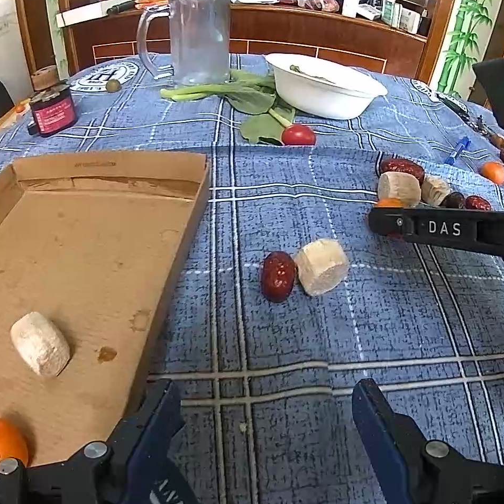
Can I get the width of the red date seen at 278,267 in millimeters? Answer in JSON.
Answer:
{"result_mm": 20}
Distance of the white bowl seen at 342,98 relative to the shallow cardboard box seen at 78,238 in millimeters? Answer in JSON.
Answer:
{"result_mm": 297}
